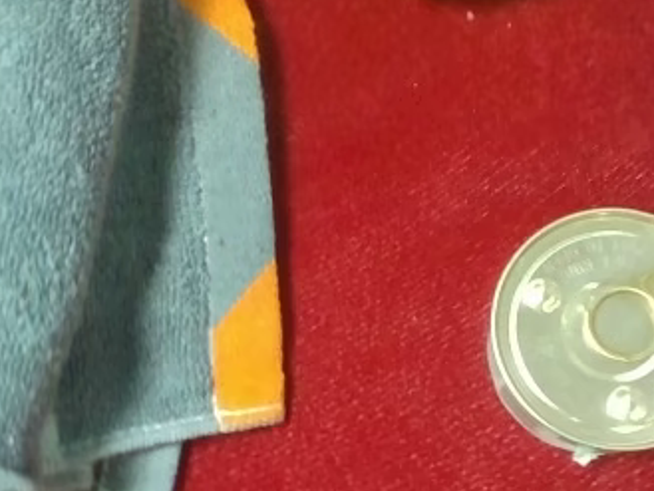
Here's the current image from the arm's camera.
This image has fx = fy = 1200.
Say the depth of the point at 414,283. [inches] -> 14.0 inches
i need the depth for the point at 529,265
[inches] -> 12.4 inches
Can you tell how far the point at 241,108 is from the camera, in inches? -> 13.7 inches
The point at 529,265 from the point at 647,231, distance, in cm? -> 3.1 centimetres
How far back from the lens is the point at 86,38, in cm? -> 30.3 centimetres
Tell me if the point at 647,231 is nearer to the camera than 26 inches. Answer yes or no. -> yes
